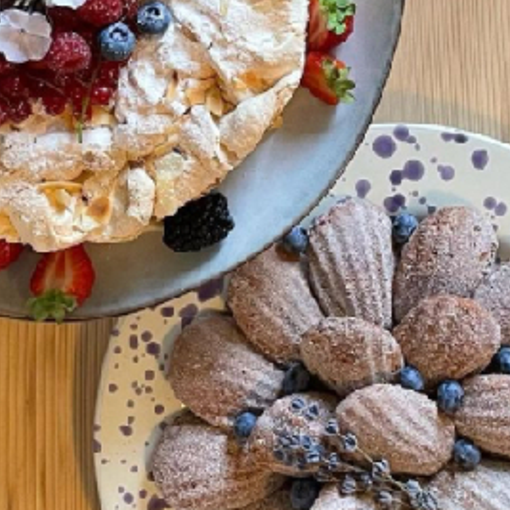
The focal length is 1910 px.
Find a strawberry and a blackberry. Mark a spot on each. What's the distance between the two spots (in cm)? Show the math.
Strawberry: pixel (62, 283), depth ≈ 89.1 cm
Blackberry: pixel (199, 224), depth ≈ 86.5 cm
Gap in the image plane ≈ 6.8 cm
Depth gap = 89.1 − 86.5 = 2.6 cm
Distance = √(gap in the image plane² + depth gap²) = √(6.8² + 2.6²) = 7.3 cm
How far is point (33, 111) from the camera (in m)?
0.845
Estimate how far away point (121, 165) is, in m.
0.856
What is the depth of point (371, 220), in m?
0.944
